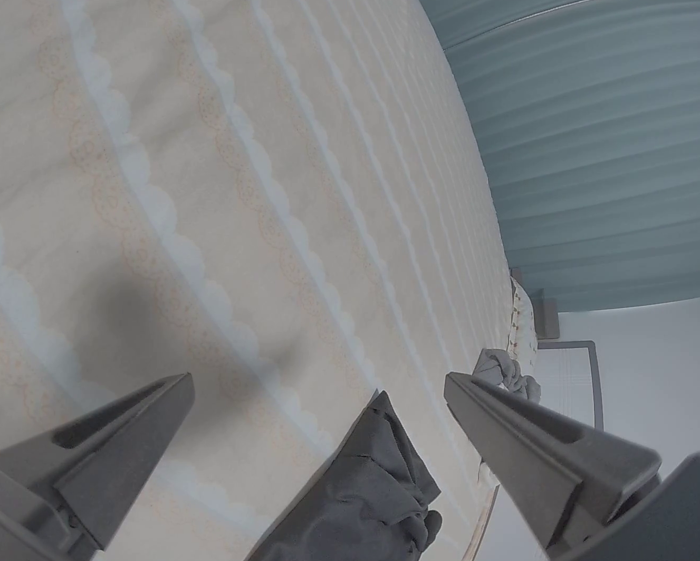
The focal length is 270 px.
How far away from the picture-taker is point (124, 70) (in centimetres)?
8.9

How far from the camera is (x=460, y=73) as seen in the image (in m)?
1.13

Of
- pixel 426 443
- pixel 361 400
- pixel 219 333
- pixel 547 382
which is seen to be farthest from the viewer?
pixel 547 382

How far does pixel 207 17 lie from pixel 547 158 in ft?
5.26

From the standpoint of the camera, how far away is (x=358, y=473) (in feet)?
0.67

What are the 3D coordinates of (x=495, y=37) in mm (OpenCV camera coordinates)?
(752, -1132, 943)

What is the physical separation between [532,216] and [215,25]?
67.17 inches

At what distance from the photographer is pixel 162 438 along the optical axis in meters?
0.07

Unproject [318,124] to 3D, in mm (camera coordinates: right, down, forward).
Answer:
(-25, -134, 213)

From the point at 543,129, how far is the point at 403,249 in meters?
1.40

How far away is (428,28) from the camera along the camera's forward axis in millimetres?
743

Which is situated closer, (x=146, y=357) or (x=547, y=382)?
(x=146, y=357)

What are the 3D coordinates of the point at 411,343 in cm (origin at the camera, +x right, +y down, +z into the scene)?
(7.3, 7.5, 32.8)

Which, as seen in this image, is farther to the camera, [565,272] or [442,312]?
[565,272]

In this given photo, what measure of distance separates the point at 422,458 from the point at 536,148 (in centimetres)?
149.7

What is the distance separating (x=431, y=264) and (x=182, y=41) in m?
0.38

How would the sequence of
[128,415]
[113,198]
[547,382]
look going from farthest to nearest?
[547,382] → [113,198] → [128,415]

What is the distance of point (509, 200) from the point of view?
55.40 inches

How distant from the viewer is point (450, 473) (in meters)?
0.47

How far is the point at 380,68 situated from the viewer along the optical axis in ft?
1.07

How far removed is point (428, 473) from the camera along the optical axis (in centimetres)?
34.4

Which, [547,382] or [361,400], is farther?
[547,382]

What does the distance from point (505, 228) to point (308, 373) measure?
1668mm
